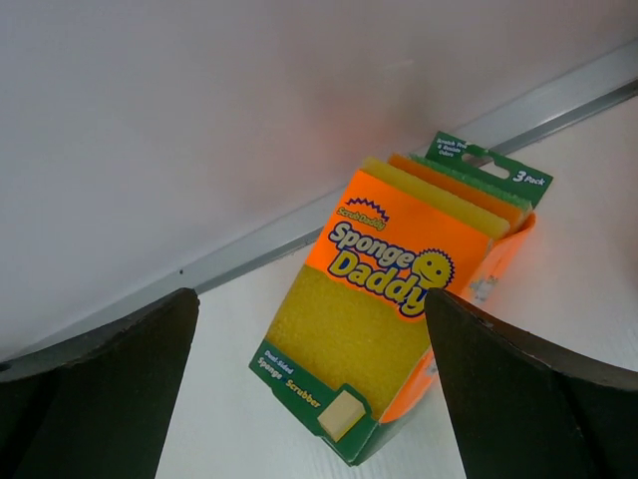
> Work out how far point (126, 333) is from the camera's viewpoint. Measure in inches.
3.9 inches
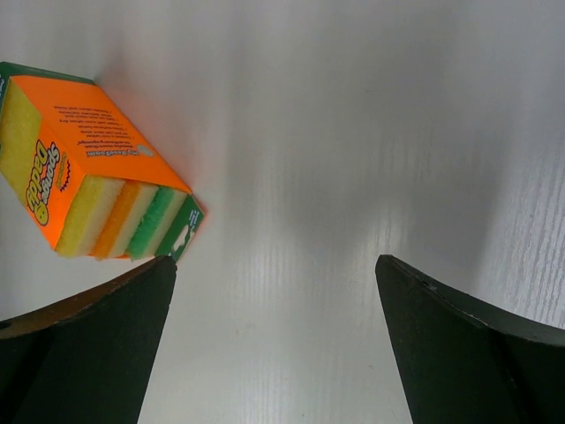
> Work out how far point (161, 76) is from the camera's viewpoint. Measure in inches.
9.7 inches
